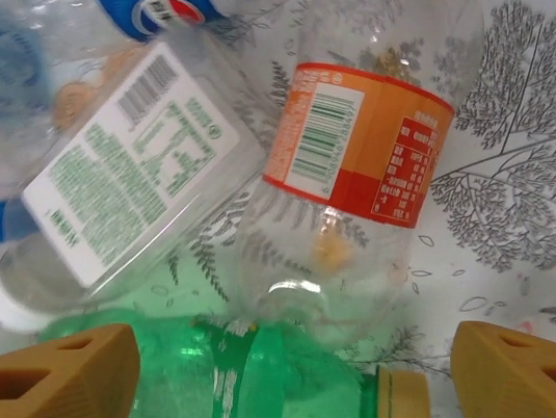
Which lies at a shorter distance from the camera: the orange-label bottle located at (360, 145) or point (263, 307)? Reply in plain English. The orange-label bottle located at (360, 145) is nearer the lens.
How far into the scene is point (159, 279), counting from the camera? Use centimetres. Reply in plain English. About 21 centimetres.
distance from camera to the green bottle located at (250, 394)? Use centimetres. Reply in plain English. Its depth is about 14 centimetres.
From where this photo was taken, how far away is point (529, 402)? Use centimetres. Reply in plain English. Estimated at 7 centimetres.
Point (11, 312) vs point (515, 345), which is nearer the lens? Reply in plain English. That would be point (515, 345).
